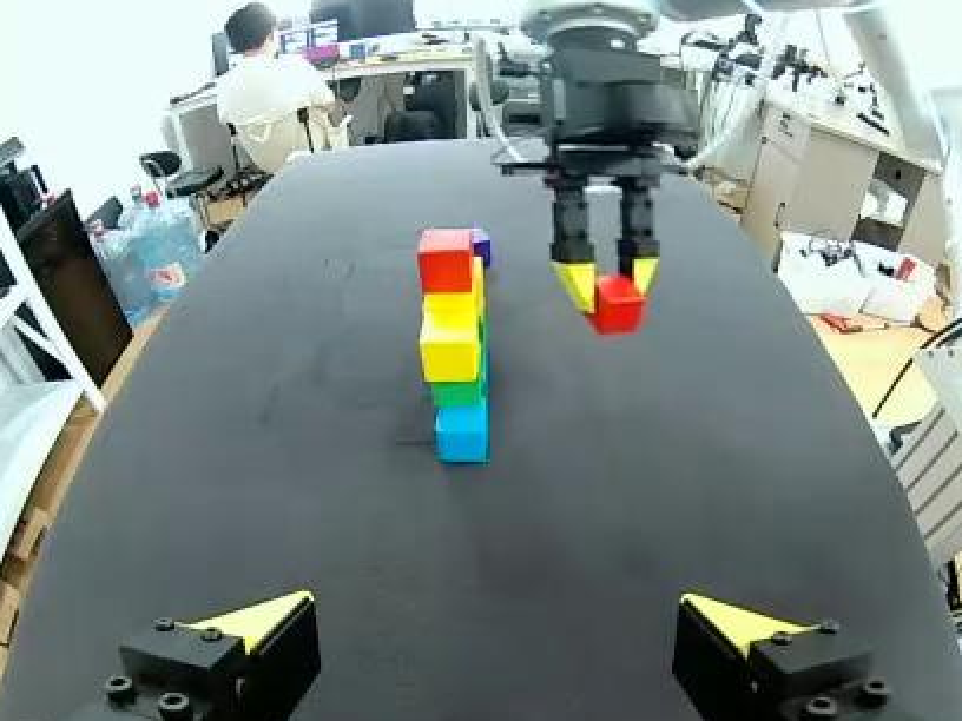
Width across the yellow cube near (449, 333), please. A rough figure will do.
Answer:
3 centimeters
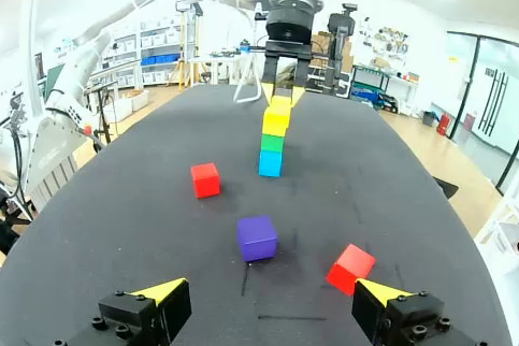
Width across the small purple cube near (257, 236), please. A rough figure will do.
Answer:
3 centimeters
